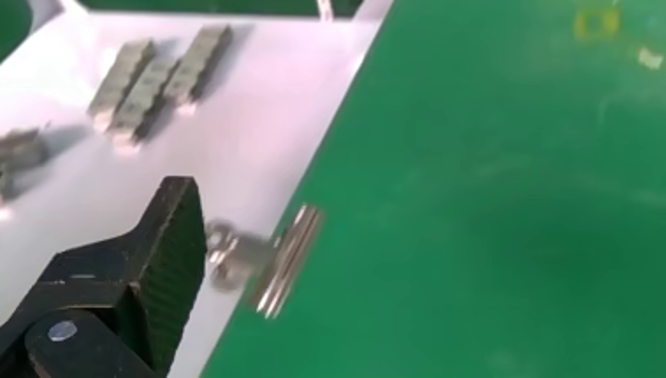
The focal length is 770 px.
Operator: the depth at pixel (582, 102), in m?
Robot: 0.472 m
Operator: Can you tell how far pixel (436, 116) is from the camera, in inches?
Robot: 19.1 in
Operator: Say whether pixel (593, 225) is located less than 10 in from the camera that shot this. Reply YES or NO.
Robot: NO
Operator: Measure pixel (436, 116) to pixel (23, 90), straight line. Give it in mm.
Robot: 512 mm
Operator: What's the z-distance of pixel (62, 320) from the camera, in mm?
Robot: 113 mm
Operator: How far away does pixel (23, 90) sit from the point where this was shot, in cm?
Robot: 81.6 cm
